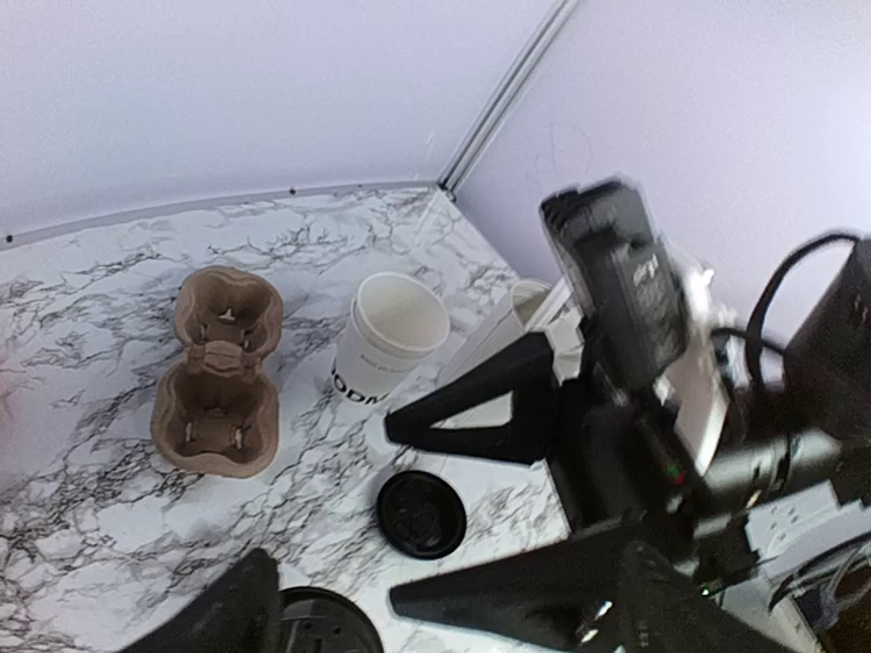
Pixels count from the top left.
jaw tip to the round black plastic lid located at (x=422, y=513) distance = 13.7 inches.
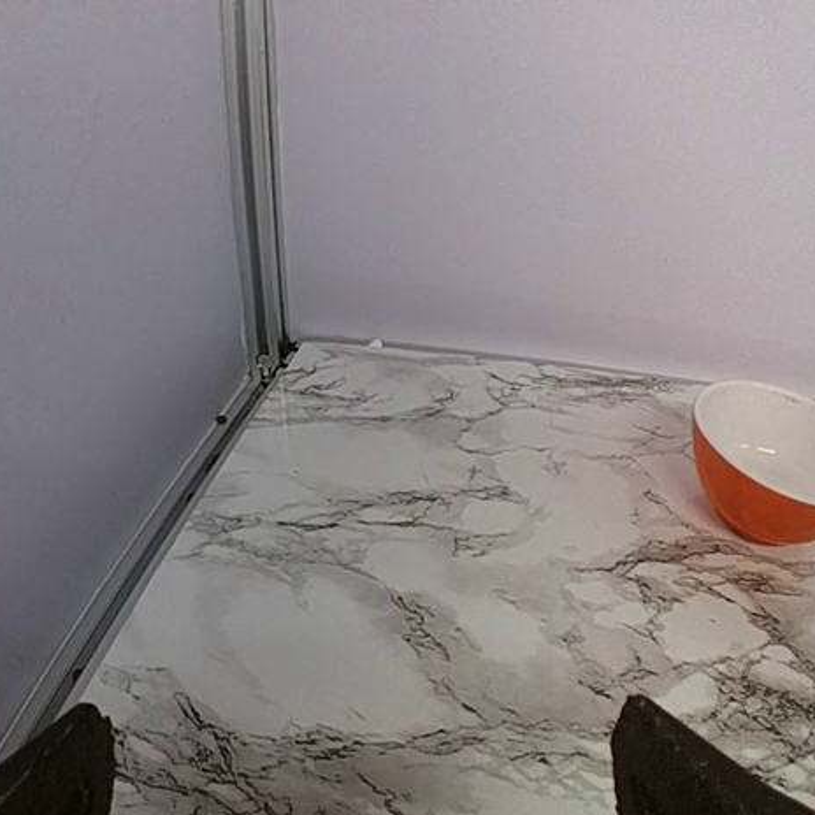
jaw tip to the orange bowl located at (x=787, y=473) distance = 12.4 inches.
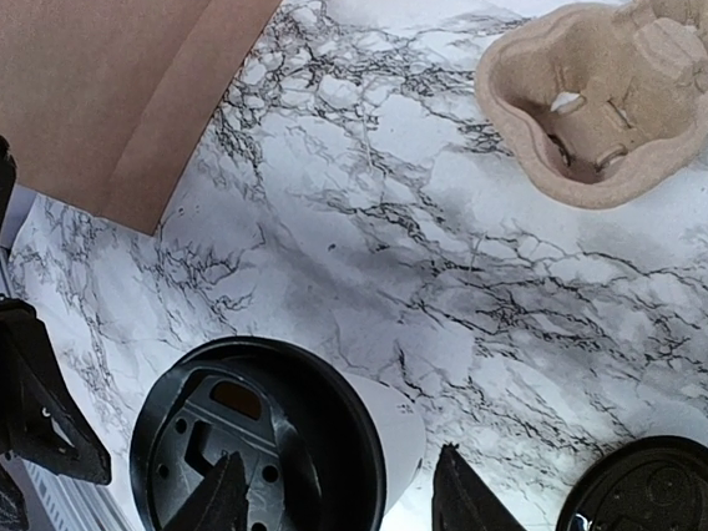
jaw tip to the round black plastic lid located at (x=656, y=500) distance = 6.6 inches.
